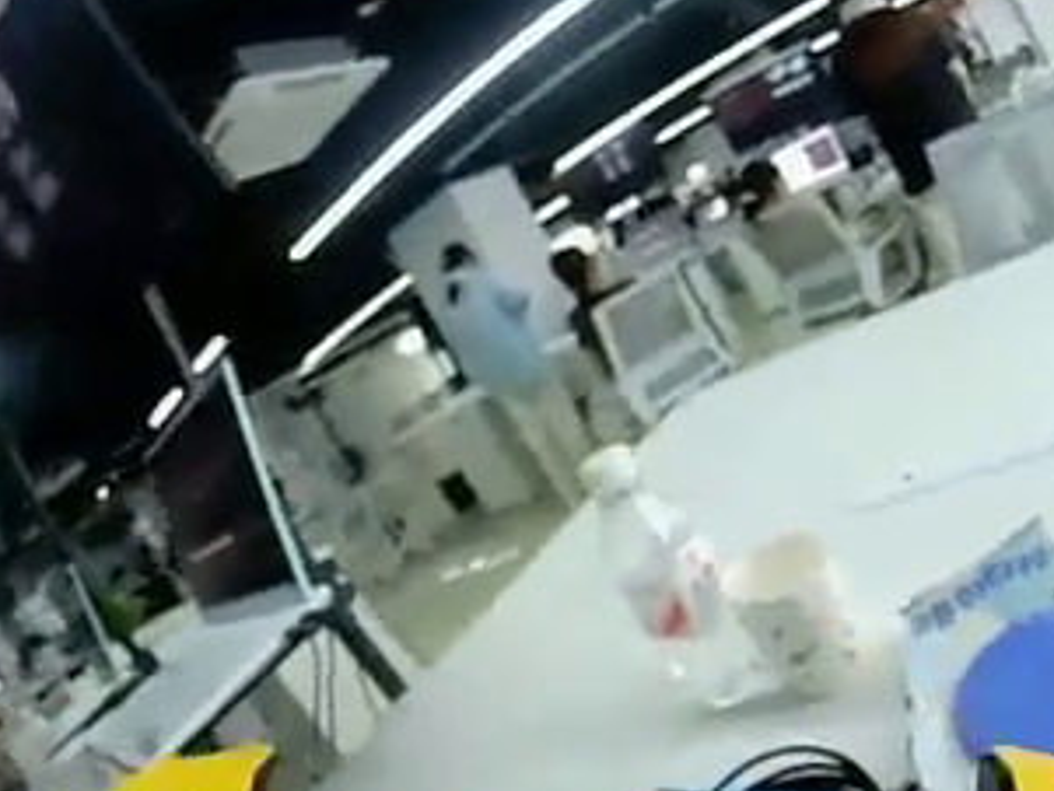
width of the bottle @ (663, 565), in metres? Roughly 0.06 meters
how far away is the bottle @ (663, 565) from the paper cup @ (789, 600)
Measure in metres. Roughly 0.08 meters
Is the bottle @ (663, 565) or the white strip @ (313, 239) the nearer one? The bottle
